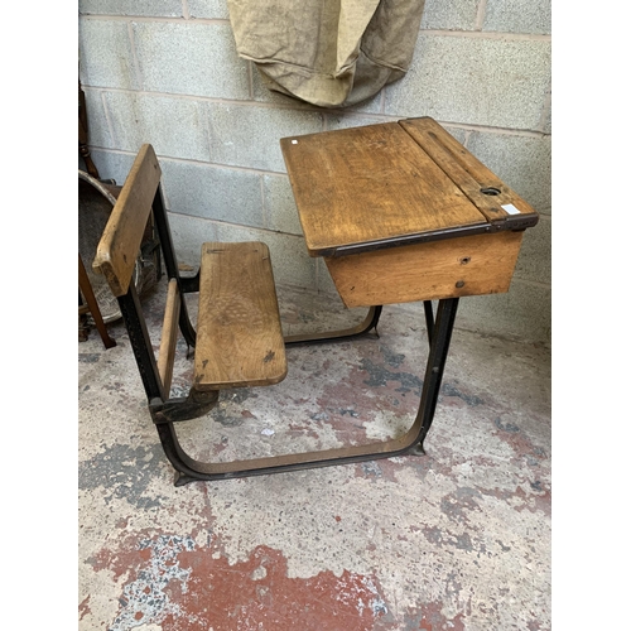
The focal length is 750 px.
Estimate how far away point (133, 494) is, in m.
1.899
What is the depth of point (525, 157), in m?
2.134
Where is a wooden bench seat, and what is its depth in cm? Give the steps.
Location: (237, 318)
Edges: (236, 244), (240, 386)
Size in the image = sqrt((240 - 236)^2 + (386 - 244)^2) = 142 px
True size ≈ 35.3 cm
Distance from the camera = focal length * true size / size in the image = 750 * 35.3 / 142 = 186.4 cm
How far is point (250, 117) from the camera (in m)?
2.399
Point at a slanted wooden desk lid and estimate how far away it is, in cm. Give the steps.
Location: (394, 188)
Edges: (290, 181), (535, 213)
Size in the image = sqrt((535 - 290)^2 + (213 - 181)^2) = 247 px
True size ≈ 54.6 cm
Distance from the camera = focal length * true size / size in the image = 750 * 54.6 / 247 = 165.8 cm
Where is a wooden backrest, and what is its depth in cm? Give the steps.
Location: (128, 222)
Edges: (112, 293), (150, 145)
Size in the image = sqrt((150 - 112)^2 + (293 - 145)^2) = 153 px
True size ≈ 32.4 cm
Distance from the camera = focal length * true size / size in the image = 750 * 32.4 / 153 = 158.8 cm
